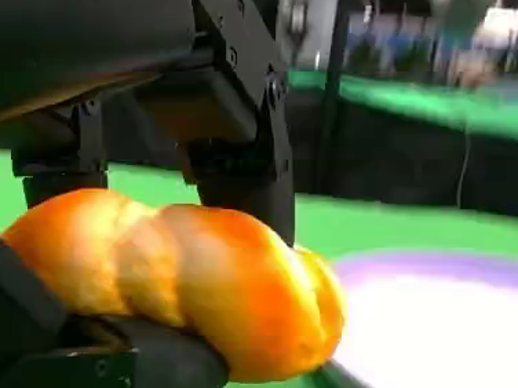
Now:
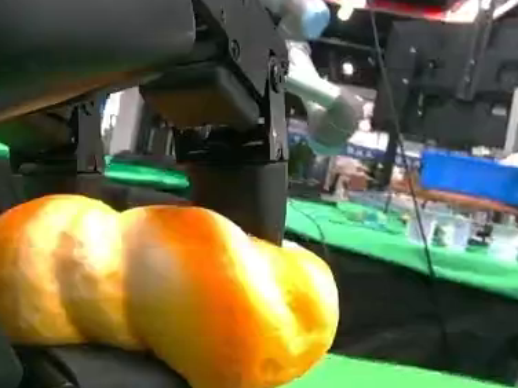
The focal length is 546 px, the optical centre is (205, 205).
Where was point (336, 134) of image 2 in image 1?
[465, 23]
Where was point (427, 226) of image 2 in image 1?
out of view
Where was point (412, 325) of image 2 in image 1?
out of view
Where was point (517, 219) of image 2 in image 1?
out of view
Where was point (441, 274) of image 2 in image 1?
out of view
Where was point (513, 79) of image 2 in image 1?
out of view
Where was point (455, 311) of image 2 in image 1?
out of view
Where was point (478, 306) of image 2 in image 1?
out of view
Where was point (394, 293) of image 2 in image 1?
out of view
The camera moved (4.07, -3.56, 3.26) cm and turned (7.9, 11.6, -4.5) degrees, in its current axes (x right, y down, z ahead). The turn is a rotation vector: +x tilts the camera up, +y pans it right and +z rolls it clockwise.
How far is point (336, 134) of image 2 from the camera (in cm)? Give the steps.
In image 1: (465, 23)
Lens distortion: small
Corrected for the turn = (465, 23) rotated by (-7.9, -11.6, 4.5) degrees = (343, 128)
Disparity in x = 343 - 336 = 7 px, too small to triangulate
Depth ≈ 167.0 cm
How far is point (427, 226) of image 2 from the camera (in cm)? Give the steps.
In image 1: out of view, so can't triangulate
Depth ≈ 98.5 cm
